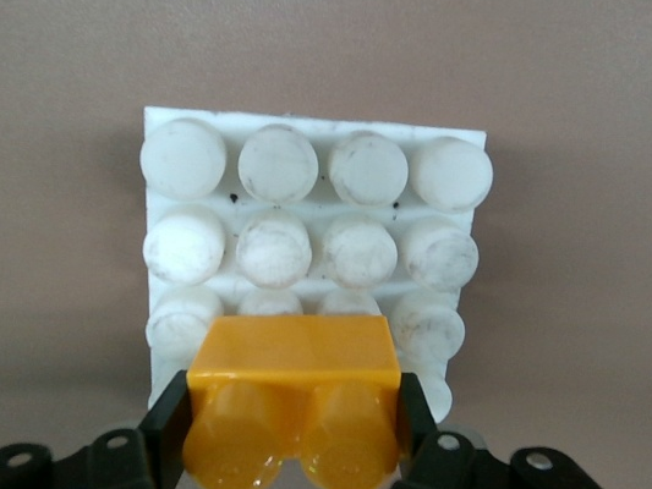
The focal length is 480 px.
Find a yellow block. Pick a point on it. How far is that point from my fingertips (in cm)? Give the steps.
Where the fingertips would meet: pixel (296, 393), depth ≈ 16.4 cm
Yellow block: pixel (295, 405), depth ≈ 13.3 cm
Forward = object depth - fingertip depth = 13.3 - 16.4 = -3.1 cm
Right of the fingertips ≈ 0.2 cm
Down from the fingertips ≈ -0.9 cm
Distance = sqrt(forward^2 + right^2 + down^2) = sqrt((-3.1)^2 + 0.2^2 + (-0.9)^2) = 3.2 cm
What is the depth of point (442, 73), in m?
0.182
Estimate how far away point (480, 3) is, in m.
0.176
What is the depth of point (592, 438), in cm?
24.4
